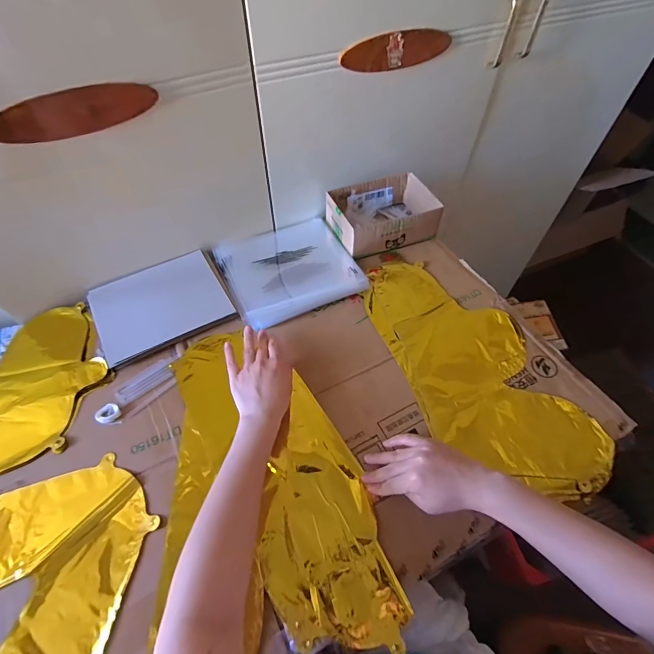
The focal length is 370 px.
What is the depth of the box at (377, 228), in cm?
70.7
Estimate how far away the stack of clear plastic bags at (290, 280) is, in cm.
66.1
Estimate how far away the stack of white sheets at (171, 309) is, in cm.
60.7
